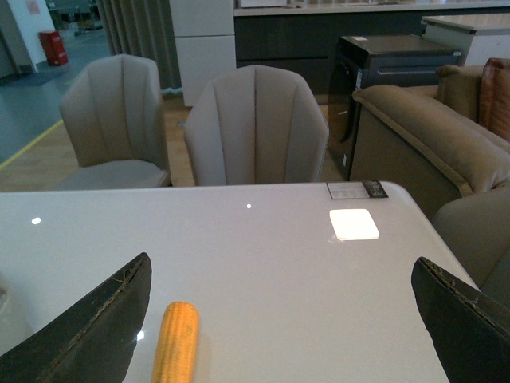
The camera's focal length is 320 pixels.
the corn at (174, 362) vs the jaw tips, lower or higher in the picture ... lower
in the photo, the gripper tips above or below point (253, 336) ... above
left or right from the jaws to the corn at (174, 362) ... left
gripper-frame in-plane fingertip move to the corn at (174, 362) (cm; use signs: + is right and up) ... [-10.3, -28.1]
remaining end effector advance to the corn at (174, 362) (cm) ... 14.3
